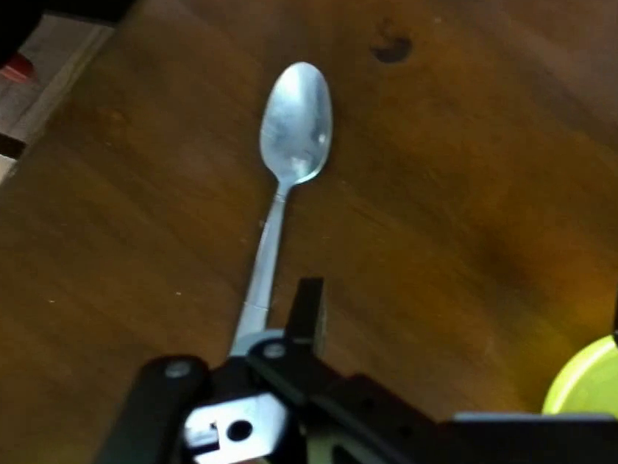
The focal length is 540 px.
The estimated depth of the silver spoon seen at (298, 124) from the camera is 25.5 cm.
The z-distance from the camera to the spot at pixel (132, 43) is 28.4 cm.
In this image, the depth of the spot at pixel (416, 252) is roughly 25.6 cm.
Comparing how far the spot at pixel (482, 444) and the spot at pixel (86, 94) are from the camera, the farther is the spot at pixel (86, 94).
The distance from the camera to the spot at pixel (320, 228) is 26.4 cm.
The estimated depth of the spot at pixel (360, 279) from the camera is 26.0 cm.
